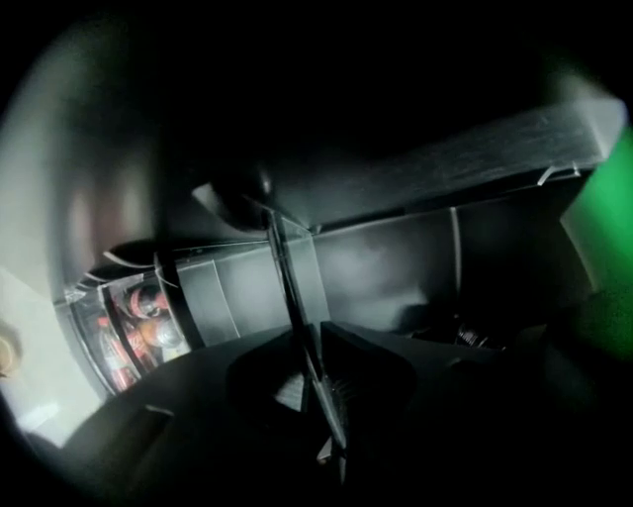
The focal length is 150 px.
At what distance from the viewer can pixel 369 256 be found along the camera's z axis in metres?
0.303

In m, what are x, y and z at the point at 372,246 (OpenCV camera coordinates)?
(0.118, -0.012, 0.300)

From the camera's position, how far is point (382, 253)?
299 millimetres

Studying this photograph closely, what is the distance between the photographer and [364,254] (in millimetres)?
304

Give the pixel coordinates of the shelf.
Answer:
[282,267]

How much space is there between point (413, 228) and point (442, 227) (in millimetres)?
78

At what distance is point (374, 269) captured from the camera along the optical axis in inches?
12.01

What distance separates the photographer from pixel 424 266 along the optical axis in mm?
292

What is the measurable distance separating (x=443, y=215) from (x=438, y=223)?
0.025 meters

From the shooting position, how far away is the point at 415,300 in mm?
302

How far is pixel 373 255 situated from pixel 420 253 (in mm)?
111

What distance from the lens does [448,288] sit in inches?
11.29

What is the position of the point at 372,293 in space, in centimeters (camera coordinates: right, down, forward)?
(12.5, 9.3, 31.2)

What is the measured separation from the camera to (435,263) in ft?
0.944

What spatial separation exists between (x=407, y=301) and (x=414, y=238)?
0.146 meters
